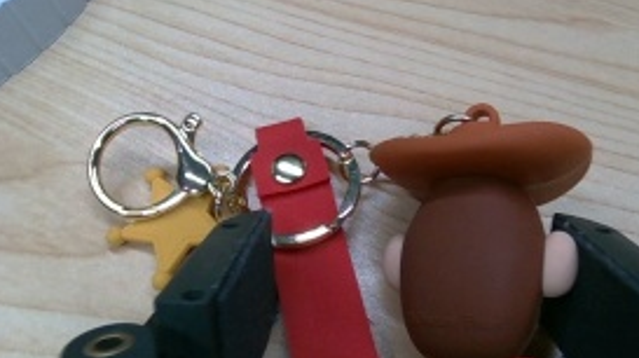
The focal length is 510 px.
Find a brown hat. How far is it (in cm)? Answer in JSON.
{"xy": [532, 153], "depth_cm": 8.4}
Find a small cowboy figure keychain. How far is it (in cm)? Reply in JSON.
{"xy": [473, 263], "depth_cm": 8.6}
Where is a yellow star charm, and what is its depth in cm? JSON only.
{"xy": [174, 230], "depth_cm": 11.0}
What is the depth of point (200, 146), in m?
0.124
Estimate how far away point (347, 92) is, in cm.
13.2
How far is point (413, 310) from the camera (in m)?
0.090
